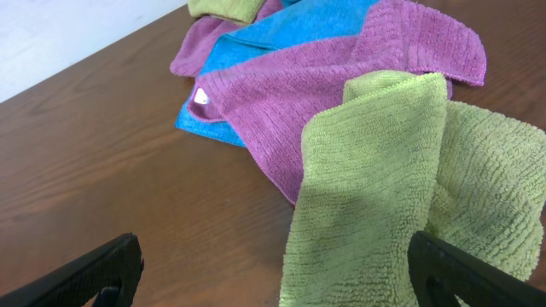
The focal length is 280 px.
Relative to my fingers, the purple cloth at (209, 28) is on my left.
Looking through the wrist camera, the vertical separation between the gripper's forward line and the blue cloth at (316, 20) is 0.078 m up.
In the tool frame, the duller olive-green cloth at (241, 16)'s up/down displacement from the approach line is 0.083 m up.
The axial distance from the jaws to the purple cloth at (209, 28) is 0.376 m.
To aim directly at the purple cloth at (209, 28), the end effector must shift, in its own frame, up.
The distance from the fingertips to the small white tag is 0.252 m.
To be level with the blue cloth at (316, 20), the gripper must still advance 0.257 m.
